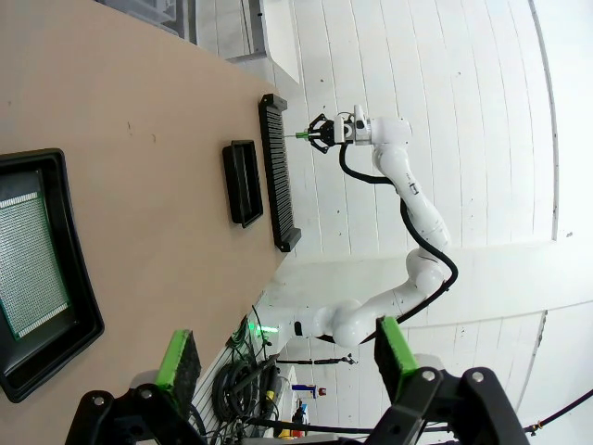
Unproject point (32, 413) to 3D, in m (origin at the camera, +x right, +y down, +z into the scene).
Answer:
(-0.242, 0.173, 0.205)

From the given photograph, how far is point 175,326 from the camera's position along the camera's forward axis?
0.474 m

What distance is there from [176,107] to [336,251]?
1.806 metres

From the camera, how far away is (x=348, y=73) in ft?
6.267

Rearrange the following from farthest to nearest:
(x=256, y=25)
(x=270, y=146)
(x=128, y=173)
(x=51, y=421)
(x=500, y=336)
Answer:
(x=500, y=336) > (x=256, y=25) > (x=270, y=146) > (x=128, y=173) > (x=51, y=421)

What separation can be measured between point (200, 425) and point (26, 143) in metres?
0.767

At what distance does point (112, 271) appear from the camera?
13.97 inches

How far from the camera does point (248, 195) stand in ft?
2.650

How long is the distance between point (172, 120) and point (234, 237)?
0.306 m

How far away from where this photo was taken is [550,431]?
2.095m

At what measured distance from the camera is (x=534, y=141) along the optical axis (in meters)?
1.714

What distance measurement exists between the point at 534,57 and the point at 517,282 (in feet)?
5.009

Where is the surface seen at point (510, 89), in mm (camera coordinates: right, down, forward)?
(1356, -862, 1681)

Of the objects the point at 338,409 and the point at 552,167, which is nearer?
the point at 552,167

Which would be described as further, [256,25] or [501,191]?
[501,191]

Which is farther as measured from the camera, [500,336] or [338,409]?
[338,409]

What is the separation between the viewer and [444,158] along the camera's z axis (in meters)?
1.886

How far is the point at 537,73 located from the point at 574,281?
58.40 inches

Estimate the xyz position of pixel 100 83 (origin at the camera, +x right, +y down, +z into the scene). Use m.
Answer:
(-0.234, -0.172, 0.333)

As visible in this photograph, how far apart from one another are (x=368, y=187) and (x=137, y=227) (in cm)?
179.8

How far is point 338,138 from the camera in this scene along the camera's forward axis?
0.948 m

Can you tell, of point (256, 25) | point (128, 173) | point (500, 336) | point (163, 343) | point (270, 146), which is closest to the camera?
point (128, 173)

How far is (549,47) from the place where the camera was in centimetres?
153.4
